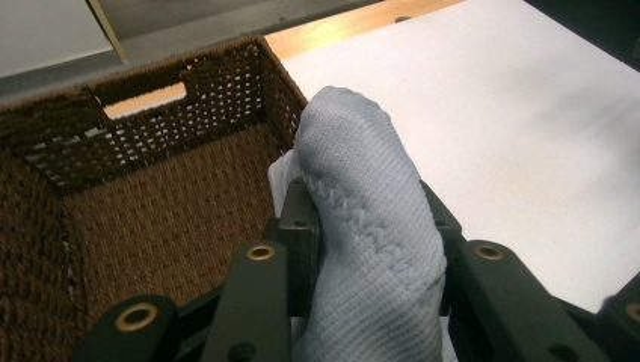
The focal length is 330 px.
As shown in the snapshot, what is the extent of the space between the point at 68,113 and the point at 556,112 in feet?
2.04

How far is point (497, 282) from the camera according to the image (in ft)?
0.21

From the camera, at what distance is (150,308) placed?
0.06m

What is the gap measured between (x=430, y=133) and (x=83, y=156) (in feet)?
1.37

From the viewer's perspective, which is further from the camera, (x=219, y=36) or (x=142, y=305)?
(x=219, y=36)

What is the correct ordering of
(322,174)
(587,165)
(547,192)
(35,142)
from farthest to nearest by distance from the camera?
(587,165) → (547,192) → (35,142) → (322,174)

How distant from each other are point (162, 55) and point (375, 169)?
1.59m

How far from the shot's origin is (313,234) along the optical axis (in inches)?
3.19

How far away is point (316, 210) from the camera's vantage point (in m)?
0.09

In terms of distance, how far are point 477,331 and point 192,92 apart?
360mm

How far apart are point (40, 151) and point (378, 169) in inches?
14.39

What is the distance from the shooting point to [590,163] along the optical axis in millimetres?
442

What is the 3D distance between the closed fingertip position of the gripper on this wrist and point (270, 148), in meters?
0.31

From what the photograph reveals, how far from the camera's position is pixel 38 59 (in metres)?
1.20

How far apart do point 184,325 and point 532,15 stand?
0.81m

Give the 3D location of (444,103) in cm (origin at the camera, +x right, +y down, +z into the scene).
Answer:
(18.5, -11.6, 48.8)

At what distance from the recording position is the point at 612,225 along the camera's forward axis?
1.287ft

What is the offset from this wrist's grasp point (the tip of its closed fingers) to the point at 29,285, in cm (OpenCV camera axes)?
(-22.8, 7.1, 13.1)

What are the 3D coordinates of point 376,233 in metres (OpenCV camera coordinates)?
(0.013, 0.012, 0.074)

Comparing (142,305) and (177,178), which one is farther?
(177,178)

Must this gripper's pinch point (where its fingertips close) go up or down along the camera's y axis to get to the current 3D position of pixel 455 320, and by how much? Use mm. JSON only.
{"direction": "down", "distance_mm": 24}

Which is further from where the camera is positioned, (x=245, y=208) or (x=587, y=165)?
(x=587, y=165)

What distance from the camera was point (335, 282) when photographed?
7.6 cm

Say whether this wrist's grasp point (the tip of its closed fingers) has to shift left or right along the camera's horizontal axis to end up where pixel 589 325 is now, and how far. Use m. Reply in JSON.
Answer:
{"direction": "right", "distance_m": 0.043}

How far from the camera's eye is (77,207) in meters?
0.35

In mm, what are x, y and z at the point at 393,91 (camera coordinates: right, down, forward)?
(110, -136, 494)

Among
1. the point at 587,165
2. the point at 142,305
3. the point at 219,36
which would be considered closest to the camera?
the point at 142,305
